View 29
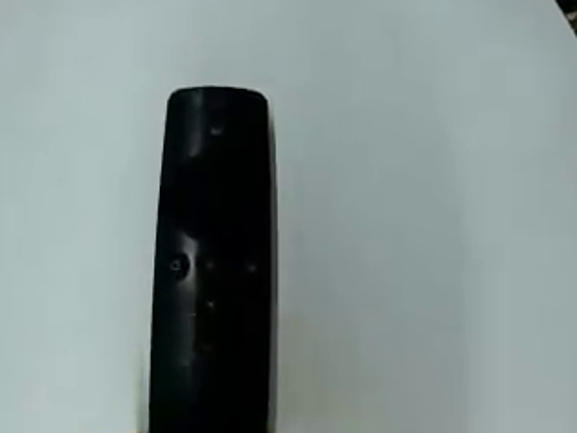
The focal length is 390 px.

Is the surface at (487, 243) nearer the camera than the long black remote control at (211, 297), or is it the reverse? The long black remote control at (211, 297)
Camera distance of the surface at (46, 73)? 13 centimeters
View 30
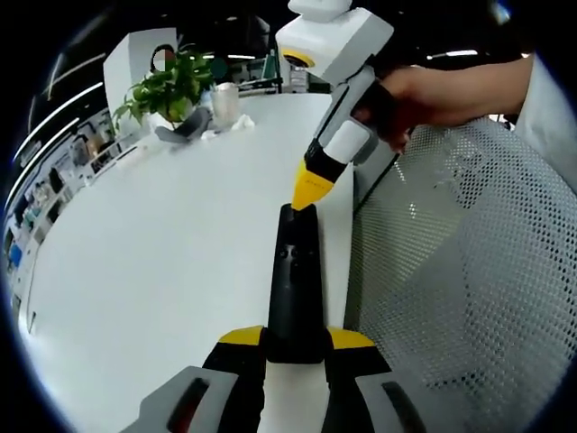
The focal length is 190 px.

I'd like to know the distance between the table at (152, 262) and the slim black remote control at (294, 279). 16 centimeters
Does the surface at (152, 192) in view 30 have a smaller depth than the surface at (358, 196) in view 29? No
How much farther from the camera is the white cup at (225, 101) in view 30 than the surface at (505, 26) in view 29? 20 centimeters
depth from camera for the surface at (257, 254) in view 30 17 centimeters
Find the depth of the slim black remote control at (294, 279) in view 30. 13 centimeters
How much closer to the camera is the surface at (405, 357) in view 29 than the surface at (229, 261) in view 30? 3 centimeters
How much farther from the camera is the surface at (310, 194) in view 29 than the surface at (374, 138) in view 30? 3 centimeters
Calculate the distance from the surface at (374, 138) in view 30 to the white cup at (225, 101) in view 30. 49 centimeters
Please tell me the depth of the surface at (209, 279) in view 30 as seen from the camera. 15 centimeters
